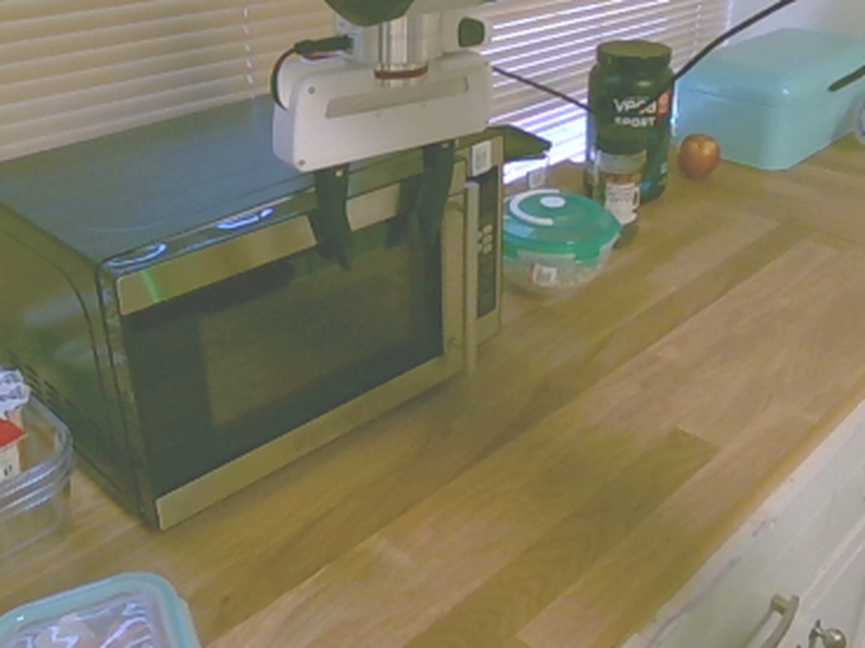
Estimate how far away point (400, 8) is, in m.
0.57
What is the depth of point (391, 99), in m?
0.74
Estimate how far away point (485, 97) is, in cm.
79.8
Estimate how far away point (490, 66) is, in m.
0.78
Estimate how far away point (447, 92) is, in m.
0.78
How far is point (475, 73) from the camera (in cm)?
78.3
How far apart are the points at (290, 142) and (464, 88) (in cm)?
16.5
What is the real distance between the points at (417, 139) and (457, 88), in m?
0.06
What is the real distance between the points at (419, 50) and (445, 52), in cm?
3.0
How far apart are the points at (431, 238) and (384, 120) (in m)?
0.13
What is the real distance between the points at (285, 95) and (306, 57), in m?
0.03
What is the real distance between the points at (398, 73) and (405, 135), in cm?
5.6
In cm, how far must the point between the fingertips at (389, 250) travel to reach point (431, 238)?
4.1
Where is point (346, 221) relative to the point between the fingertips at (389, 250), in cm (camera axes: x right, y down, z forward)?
-3.2, -2.4, -5.4
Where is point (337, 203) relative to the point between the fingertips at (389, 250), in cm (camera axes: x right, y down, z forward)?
-3.8, -3.8, -6.5
